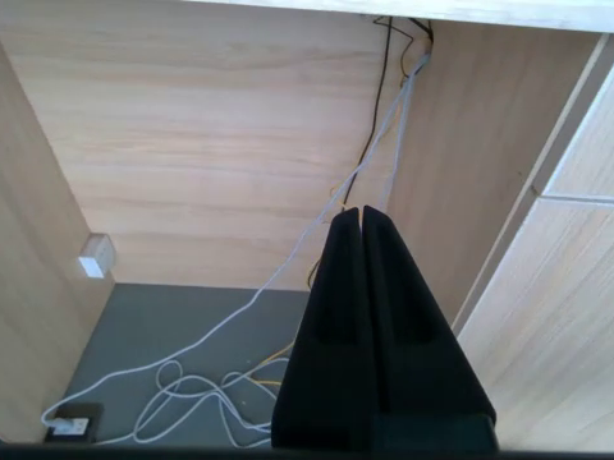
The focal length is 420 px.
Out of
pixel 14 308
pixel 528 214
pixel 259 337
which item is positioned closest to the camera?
pixel 528 214

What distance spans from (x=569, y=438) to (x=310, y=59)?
754mm

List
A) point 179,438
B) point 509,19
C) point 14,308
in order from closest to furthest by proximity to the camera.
1. point 509,19
2. point 14,308
3. point 179,438

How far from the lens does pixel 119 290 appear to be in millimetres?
1195

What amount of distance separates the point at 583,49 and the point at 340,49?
0.50 metres

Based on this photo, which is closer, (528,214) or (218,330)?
(528,214)

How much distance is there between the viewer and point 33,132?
86.2 centimetres

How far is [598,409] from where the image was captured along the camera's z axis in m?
0.59

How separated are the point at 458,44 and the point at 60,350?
100.8cm

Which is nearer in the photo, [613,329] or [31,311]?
[613,329]

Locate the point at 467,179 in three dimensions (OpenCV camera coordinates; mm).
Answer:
(184, -57, 483)

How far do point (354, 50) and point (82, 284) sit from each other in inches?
32.36

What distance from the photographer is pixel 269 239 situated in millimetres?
1062

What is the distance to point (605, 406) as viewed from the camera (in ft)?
1.92

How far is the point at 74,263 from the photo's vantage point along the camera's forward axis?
1.02 meters

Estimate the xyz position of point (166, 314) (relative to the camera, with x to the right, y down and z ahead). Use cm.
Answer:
(-36.6, 22.6, 115.0)

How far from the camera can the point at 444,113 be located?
583mm

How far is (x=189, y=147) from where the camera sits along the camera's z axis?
891mm

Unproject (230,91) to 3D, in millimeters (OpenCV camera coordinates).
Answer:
(-137, -252, 800)

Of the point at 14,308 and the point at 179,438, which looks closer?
the point at 14,308

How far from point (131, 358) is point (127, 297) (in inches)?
7.17

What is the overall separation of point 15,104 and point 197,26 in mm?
374

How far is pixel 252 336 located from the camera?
3.630 ft
